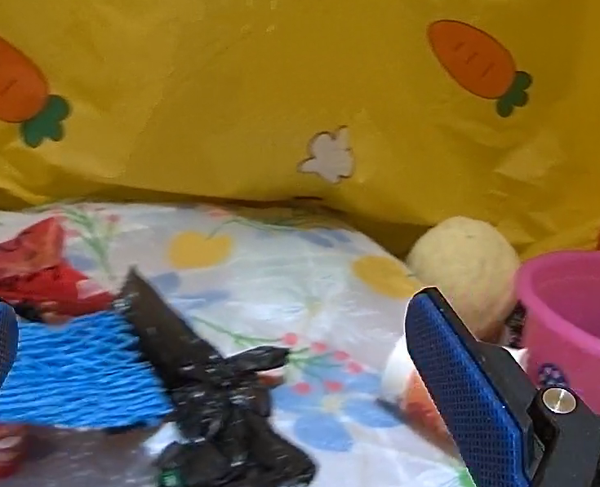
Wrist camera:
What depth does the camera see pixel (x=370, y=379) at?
~351 millimeters
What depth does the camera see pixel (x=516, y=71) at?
~584 millimeters
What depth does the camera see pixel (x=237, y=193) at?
~526 millimeters
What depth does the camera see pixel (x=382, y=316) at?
~420 millimeters
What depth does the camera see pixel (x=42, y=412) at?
~166 millimeters
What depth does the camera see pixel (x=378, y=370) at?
~361 millimeters
